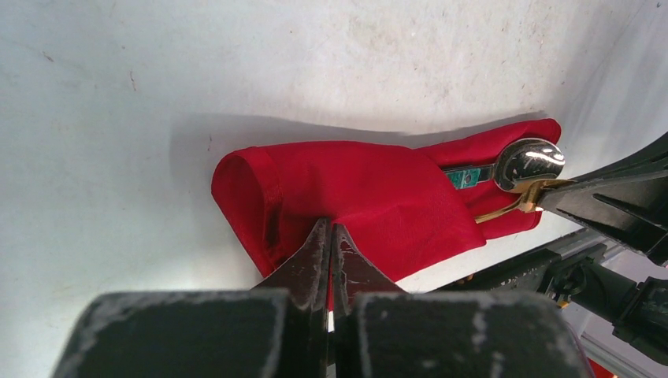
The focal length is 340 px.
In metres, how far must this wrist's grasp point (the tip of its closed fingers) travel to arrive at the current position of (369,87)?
0.068

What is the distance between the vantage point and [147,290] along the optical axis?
0.426 feet

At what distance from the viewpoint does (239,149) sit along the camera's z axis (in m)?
0.131

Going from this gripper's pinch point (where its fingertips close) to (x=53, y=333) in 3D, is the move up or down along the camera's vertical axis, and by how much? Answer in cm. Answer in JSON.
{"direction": "down", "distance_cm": 3.2}

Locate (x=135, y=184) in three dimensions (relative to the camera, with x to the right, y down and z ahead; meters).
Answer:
(-0.068, -0.002, 0.114)

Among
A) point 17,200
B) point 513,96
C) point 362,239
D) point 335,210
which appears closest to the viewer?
point 17,200

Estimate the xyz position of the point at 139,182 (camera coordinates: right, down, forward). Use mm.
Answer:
(-66, -3, 114)

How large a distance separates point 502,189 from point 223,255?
196 mm

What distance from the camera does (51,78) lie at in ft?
0.301

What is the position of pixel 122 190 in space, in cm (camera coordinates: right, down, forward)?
(-7.1, 0.0, 11.2)

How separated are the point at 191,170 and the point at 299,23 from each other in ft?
0.222

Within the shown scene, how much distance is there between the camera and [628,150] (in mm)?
439

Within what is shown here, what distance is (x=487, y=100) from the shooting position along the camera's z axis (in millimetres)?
214

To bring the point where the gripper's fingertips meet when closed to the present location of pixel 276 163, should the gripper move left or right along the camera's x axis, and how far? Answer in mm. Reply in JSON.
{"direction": "left", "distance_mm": 20}

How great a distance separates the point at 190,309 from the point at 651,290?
553mm

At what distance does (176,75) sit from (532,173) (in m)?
0.231

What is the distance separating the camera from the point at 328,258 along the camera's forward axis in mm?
104

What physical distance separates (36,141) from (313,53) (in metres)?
0.094

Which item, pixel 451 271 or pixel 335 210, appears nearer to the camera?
pixel 335 210

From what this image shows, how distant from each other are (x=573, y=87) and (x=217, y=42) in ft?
0.961

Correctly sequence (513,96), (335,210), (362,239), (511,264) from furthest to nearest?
(511,264)
(513,96)
(362,239)
(335,210)

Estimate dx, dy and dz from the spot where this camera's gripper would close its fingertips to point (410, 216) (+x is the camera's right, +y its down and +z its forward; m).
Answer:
(0.040, -0.004, 0.024)

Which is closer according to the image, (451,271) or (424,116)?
(424,116)

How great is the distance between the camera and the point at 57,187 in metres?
0.101

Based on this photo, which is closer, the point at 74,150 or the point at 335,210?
the point at 74,150

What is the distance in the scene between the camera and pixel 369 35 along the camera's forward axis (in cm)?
14.5

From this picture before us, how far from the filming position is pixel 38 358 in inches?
4.59
